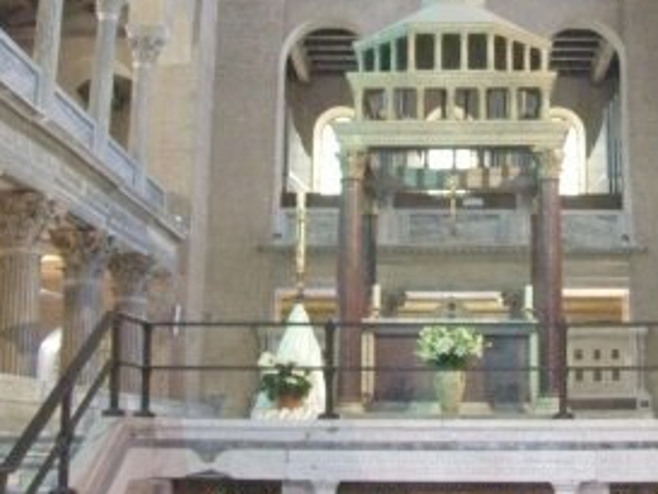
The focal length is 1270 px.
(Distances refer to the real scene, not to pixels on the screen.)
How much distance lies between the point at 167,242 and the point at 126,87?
8.09m

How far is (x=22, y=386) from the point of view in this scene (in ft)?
48.1

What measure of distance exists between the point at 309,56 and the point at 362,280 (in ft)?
54.8

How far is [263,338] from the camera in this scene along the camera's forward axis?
27034mm

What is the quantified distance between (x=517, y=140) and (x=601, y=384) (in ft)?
35.3

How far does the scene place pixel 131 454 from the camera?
10055mm

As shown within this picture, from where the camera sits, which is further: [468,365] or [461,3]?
[461,3]

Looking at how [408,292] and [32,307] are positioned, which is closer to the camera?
[32,307]

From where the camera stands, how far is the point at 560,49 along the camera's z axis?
30.7m

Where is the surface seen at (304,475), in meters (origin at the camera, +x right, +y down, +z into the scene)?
(-0.20, 1.94, 10.89)

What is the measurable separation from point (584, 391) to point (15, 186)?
11.5m

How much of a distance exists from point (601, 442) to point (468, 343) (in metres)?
2.57

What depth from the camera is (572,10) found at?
94.0ft

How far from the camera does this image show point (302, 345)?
58.7 ft

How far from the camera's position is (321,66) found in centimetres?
3245

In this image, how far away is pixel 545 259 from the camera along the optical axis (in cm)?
1539

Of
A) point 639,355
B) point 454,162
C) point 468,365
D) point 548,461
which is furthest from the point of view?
point 639,355

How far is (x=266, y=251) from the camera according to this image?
2813cm

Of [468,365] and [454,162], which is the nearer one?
[468,365]

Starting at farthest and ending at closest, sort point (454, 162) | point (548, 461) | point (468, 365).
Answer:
1. point (454, 162)
2. point (468, 365)
3. point (548, 461)

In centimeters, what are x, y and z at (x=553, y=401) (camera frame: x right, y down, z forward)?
(273, 188, 1534)

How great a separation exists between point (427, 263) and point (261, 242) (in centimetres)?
369

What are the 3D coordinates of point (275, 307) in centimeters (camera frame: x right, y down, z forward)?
(-113, 130, 2780)
